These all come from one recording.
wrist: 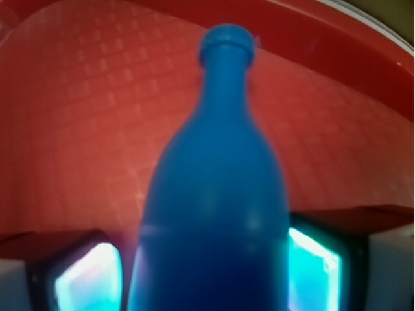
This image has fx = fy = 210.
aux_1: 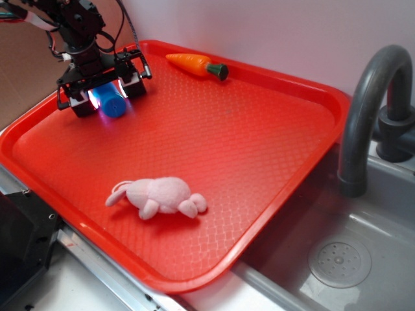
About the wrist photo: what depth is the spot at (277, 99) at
8.3 cm
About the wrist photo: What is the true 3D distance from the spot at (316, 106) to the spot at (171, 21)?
7.1 cm
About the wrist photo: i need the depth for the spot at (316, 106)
8.3 cm
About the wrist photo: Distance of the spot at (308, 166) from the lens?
7.8 cm
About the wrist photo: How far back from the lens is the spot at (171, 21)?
9.0 cm
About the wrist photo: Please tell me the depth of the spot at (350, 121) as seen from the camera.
8.3 cm
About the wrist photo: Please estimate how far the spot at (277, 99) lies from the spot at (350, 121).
3.1 cm
